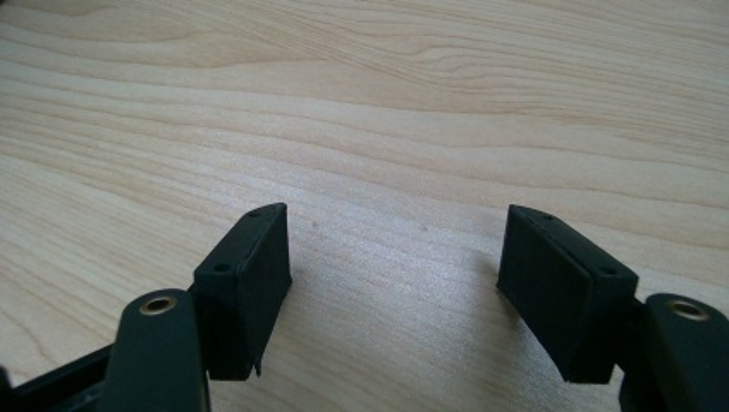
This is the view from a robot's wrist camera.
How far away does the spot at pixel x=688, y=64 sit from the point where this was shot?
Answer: 15 centimeters
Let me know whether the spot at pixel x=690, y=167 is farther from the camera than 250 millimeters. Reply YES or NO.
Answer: NO
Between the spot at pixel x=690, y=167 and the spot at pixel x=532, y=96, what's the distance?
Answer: 6 centimeters
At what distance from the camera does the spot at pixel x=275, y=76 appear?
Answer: 15 centimeters
